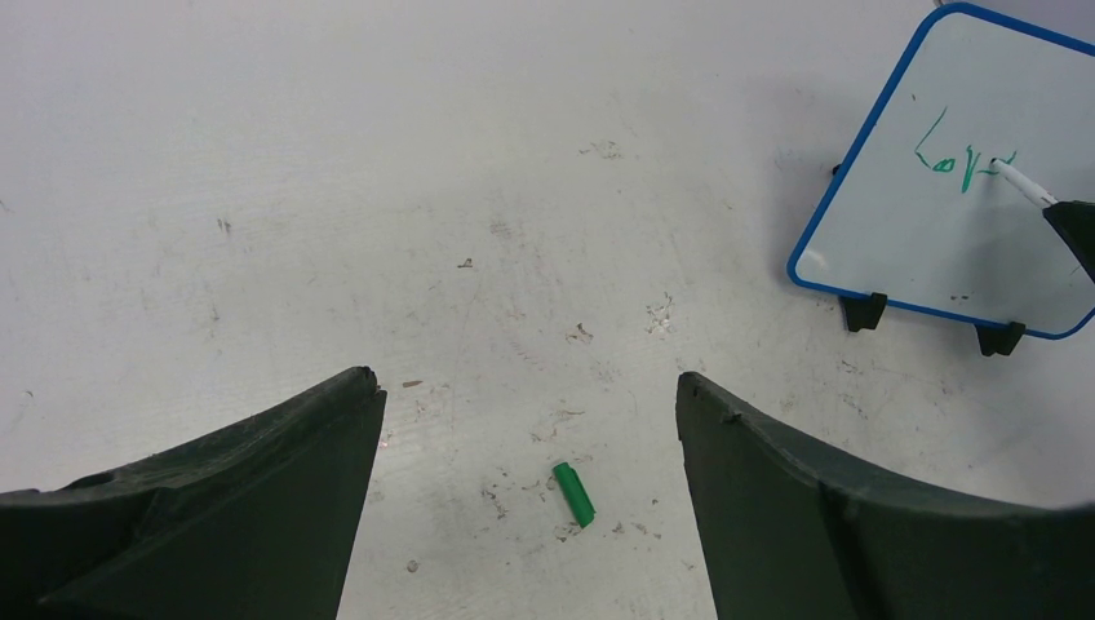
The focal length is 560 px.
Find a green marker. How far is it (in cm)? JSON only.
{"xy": [564, 472], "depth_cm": 36.8}
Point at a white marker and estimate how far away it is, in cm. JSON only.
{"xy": [1032, 190], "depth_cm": 40.3}
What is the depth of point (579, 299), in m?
0.414
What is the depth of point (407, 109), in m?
0.415
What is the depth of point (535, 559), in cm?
35.3
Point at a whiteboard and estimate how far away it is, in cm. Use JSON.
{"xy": [925, 233], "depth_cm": 43.1}
